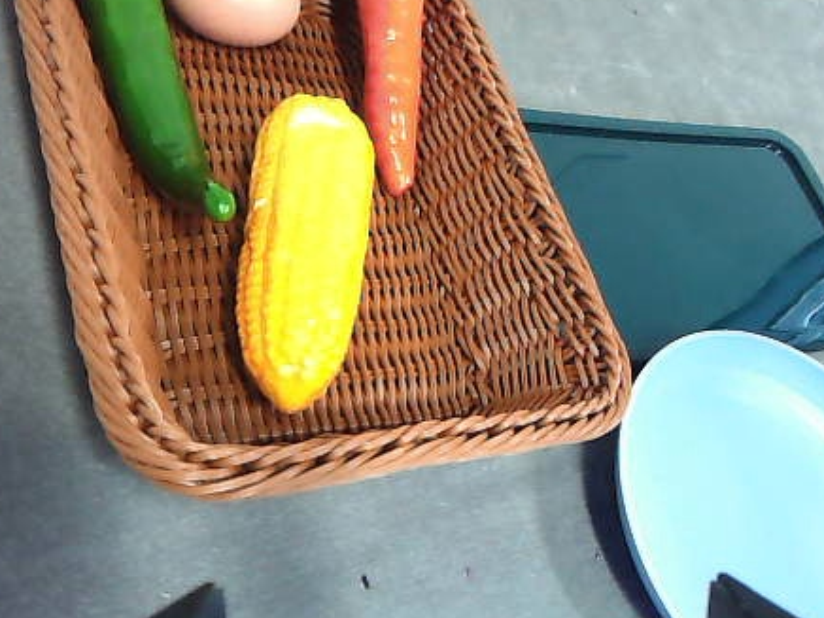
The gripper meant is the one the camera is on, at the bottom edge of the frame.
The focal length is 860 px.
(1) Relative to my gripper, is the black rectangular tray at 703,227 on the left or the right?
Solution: Confirmed: right.
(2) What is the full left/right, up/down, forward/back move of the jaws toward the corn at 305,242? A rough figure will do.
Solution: It's 6 cm left, 1 cm up and 20 cm forward.
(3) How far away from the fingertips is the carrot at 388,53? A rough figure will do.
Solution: About 32 cm from the carrot at 388,53.
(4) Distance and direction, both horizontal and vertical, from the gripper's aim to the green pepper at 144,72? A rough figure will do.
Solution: Move 13 cm left and 7 cm up to align with the green pepper at 144,72.
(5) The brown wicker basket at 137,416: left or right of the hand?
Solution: Hmm, left.
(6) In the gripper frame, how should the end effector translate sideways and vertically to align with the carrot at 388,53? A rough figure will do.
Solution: The alignment correction needed for the carrot at 388,53 in the gripper's own frame is 4 cm left and 8 cm up.
